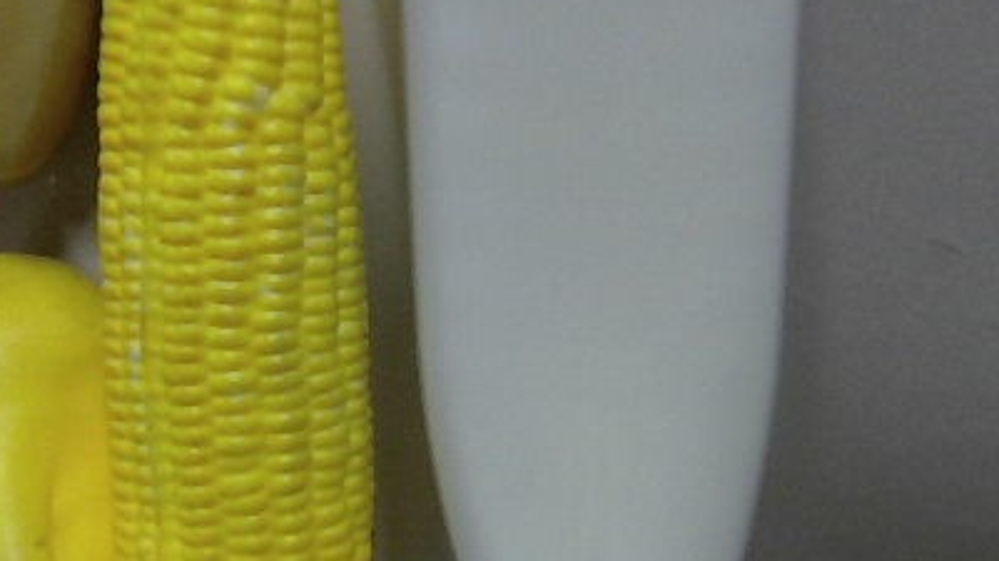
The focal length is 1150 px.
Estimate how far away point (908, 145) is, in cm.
24.5
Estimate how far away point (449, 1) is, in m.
0.110
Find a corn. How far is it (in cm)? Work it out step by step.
Location: (230, 210)
Endpoints: (101, 205), (357, 193)
Apparent size = √((357 − 101)² + (205 − 193)²) = 256 px
Physical size ≈ 4.8 cm
Distance from the camera = focal length × physical size ÷ apparent size = 1150 × 4.8 ÷ 256 = 21.6 cm
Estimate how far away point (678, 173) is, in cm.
11.1
